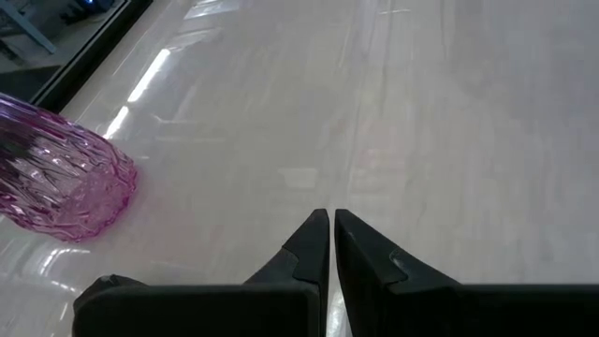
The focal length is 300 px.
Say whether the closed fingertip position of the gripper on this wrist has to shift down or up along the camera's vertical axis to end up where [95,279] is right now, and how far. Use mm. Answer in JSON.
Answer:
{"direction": "down", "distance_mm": 45}

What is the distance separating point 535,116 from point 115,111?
1.017 feet

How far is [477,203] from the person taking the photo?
5.49 inches

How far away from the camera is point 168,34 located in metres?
0.318

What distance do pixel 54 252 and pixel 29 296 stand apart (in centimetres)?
2.7

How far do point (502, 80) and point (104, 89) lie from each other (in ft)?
1.093

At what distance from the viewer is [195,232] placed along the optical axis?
6.91 inches

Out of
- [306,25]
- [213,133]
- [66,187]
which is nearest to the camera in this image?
[66,187]

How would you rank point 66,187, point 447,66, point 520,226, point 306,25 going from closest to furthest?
1. point 520,226
2. point 66,187
3. point 447,66
4. point 306,25

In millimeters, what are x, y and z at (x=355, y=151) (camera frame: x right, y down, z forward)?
(30, -12, 174)

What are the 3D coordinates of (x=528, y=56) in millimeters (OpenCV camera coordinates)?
(131, -67, 174)

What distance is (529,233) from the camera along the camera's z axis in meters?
0.127

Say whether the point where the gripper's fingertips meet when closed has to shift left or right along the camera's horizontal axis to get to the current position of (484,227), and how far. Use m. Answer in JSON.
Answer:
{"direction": "right", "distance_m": 0.070}

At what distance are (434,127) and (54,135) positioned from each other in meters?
0.212

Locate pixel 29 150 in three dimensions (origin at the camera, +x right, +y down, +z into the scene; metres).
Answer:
(-0.142, -0.011, 0.156)

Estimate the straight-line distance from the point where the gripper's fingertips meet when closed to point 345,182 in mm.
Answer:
59

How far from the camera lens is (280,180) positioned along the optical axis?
0.585 feet

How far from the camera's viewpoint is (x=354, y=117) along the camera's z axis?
0.188m

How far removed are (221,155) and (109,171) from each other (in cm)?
6.7

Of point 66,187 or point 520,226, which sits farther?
point 66,187

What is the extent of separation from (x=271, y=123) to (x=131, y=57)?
212 mm

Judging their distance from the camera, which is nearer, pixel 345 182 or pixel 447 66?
pixel 345 182

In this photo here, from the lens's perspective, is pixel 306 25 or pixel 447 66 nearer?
pixel 447 66

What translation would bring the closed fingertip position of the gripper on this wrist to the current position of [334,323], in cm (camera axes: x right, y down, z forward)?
(0.4, 4.6, 2.0)

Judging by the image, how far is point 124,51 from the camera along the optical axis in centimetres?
32.4

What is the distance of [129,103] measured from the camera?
0.269 metres

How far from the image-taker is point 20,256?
207 millimetres
